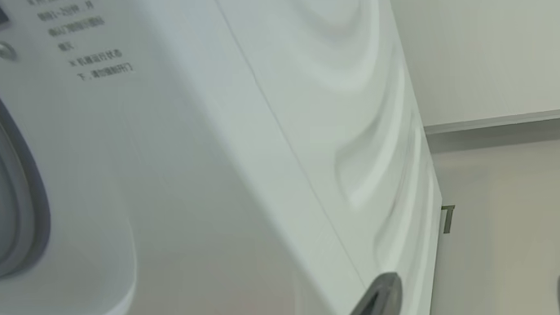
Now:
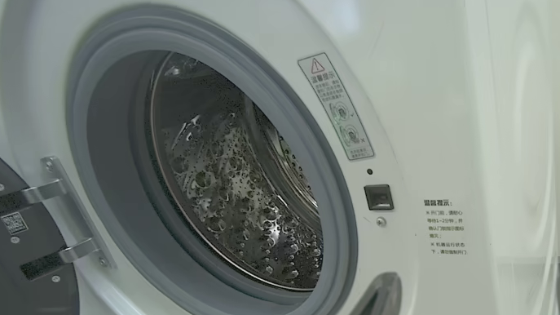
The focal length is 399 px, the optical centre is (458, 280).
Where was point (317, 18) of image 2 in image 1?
out of view
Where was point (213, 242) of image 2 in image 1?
out of view
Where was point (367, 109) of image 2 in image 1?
out of view
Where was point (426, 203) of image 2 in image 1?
out of view
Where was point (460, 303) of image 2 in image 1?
[173, 160]
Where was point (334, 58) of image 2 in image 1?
out of view
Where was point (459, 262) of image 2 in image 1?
[128, 86]
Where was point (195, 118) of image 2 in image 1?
out of view
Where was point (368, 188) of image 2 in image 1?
out of view
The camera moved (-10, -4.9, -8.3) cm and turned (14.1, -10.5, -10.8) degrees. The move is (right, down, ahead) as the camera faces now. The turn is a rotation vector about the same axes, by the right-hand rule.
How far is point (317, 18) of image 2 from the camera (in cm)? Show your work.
Same point in image 1: out of view, so can't triangulate
Depth ≈ 25.6 cm
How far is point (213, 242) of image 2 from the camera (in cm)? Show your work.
Same point in image 1: out of view, so can't triangulate
Depth ≈ 52.2 cm
